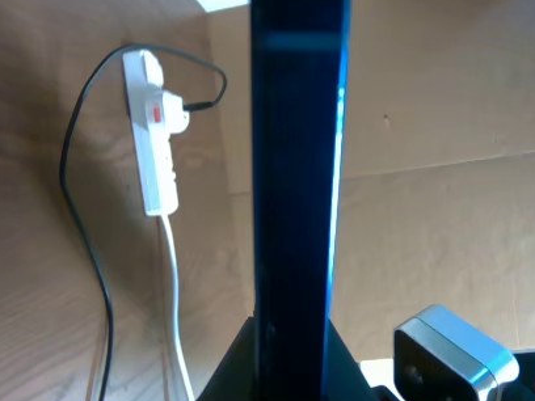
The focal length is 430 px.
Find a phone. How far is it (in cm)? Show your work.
Location: (295, 151)
Endpoints: (253, 190), (337, 190)
Size in pixels = 337 - 253 = 84 px
True size ≈ 1.1 cm
Depth = focal length · true size / size in pixels = 430 · 1.1 / 84 = 5.6 cm
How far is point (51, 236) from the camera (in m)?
0.358
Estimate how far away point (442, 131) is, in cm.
88.4
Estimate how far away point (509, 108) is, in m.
0.856
